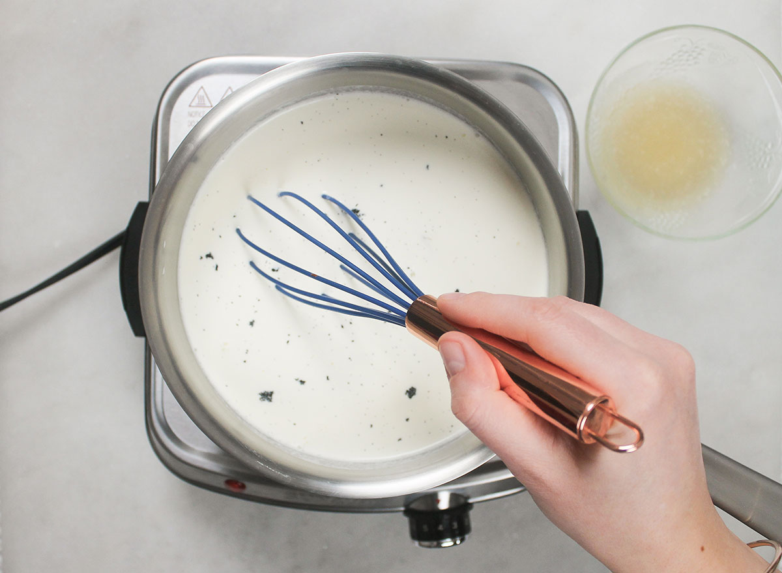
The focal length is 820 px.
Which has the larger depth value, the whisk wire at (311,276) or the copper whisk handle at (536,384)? whisk wire
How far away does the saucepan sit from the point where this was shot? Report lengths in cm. 40.9
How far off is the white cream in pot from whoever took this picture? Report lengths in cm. 43.9
